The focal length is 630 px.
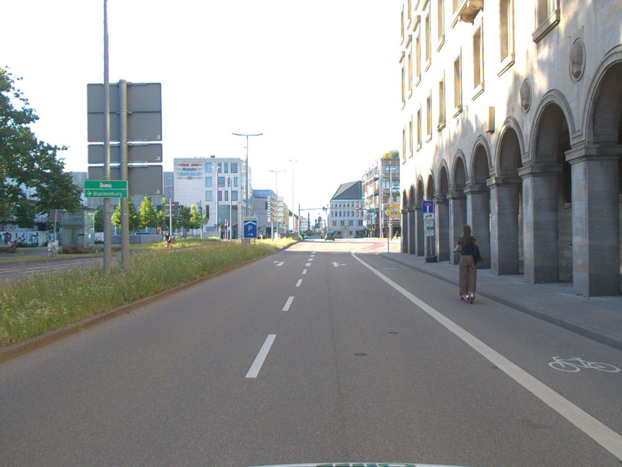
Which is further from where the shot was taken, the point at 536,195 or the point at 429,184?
the point at 429,184

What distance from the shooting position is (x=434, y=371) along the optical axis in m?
7.06

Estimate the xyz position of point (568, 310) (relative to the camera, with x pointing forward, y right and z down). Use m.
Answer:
(11.68, 4.86, 1.38)

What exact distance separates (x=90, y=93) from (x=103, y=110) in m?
0.55

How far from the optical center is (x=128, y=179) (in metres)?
15.3

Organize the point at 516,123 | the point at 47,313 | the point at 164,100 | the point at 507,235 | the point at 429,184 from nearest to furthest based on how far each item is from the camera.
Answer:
1. the point at 47,313
2. the point at 164,100
3. the point at 516,123
4. the point at 507,235
5. the point at 429,184

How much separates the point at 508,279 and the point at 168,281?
1005 cm

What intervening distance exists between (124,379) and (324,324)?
15.0 ft

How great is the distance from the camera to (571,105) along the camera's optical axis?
14.8 metres

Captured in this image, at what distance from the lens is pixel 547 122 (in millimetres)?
16948

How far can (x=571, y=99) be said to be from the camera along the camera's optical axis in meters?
14.7

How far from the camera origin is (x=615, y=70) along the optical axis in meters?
12.8

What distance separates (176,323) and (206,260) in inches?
443

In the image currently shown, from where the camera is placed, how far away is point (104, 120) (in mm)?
17057

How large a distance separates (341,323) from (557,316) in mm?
3942

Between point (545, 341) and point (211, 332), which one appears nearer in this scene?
point (545, 341)

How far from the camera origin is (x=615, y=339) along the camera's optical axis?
892cm

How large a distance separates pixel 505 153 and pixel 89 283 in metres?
13.9

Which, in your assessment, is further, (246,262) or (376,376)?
(246,262)

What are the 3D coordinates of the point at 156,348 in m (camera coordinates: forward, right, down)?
(8.34, -2.02, 1.44)

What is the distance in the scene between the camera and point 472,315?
1213 centimetres

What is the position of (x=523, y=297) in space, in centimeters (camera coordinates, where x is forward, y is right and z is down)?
(1400, 479, 139)

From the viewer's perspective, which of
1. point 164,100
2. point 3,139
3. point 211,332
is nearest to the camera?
point 211,332
